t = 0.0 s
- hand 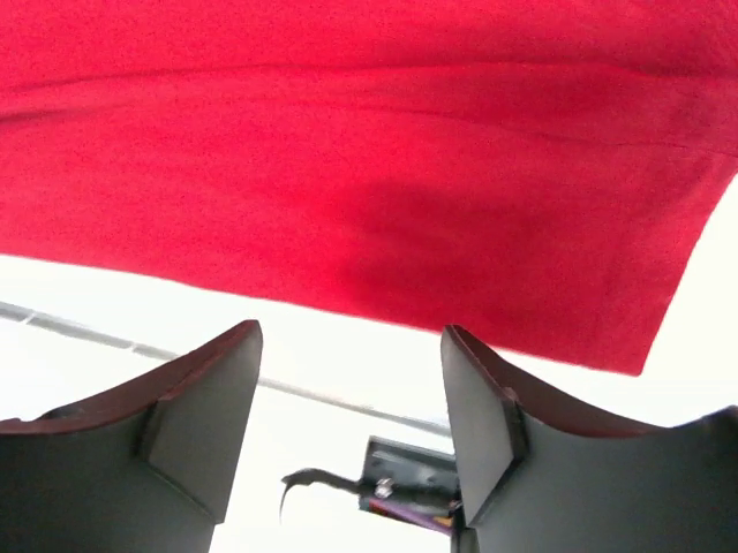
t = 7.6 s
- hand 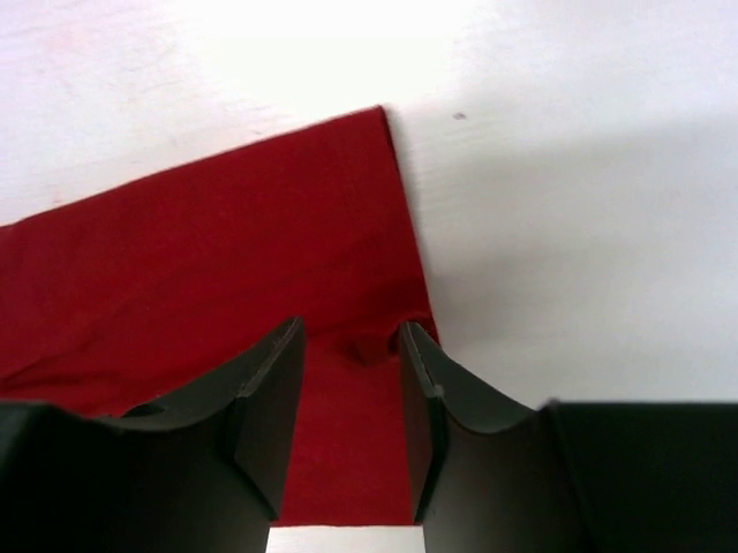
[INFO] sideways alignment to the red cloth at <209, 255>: left 2.5 inches
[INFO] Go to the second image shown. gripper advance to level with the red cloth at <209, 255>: 2.0 inches
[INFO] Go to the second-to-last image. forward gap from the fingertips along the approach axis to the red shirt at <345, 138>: 3.4 inches
